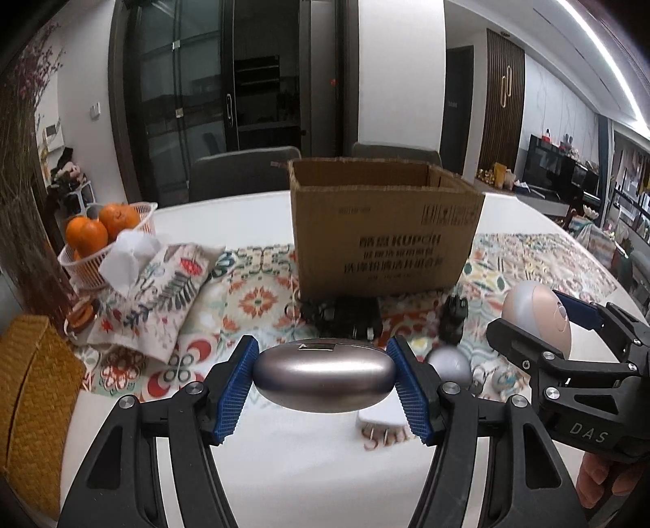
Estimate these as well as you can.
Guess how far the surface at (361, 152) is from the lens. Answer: ~810 mm
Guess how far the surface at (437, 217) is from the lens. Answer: ~254 mm
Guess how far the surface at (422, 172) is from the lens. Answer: ~362 mm
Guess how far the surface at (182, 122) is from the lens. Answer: ~1162 mm
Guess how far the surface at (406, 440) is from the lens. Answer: ~180 mm
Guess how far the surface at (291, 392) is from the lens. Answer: ~86 mm
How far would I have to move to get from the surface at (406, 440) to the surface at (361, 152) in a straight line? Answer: ~867 mm
